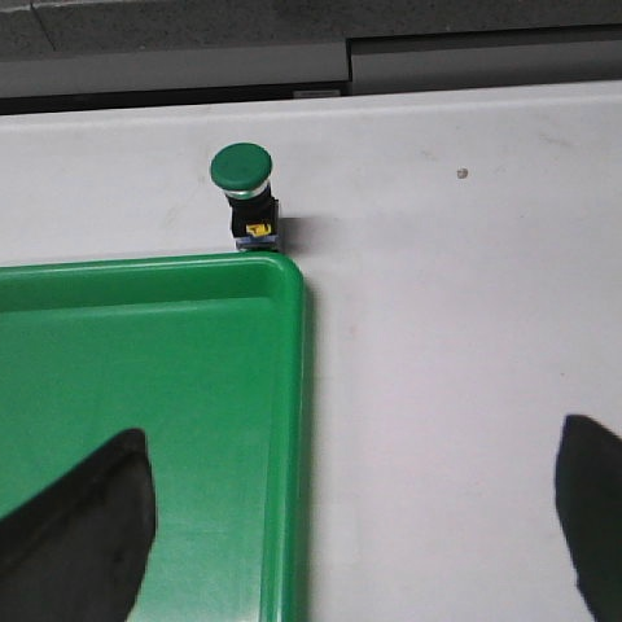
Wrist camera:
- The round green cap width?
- About 1.5 inches.
